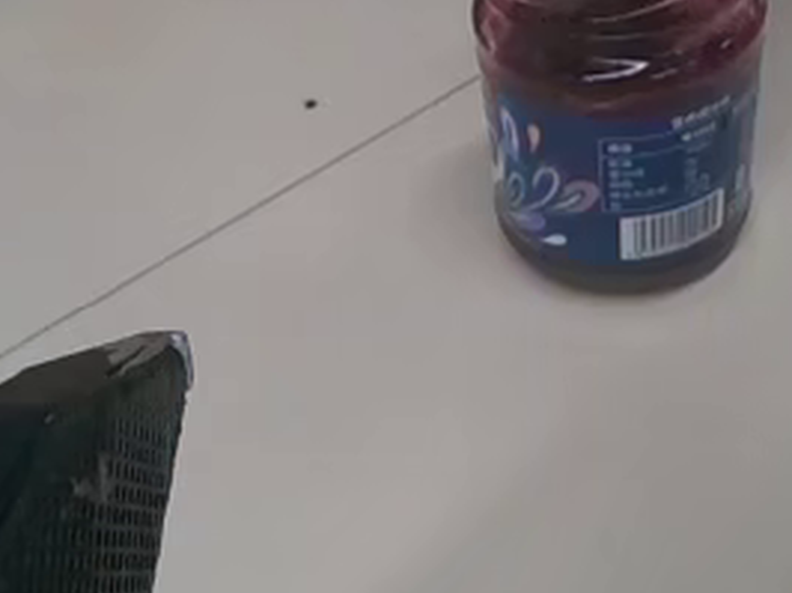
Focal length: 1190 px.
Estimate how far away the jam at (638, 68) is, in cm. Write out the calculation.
True span ≈ 5.4 cm
Opposite edges: (480, 68), (757, 68)
Span in pixels = 757 - 480 = 277 px
Depth = focal length · true span / span in pixels = 1190 · 5.4 / 277 = 23.2 cm
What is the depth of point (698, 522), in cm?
21.7
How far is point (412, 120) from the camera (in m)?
0.313
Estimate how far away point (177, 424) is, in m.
0.100
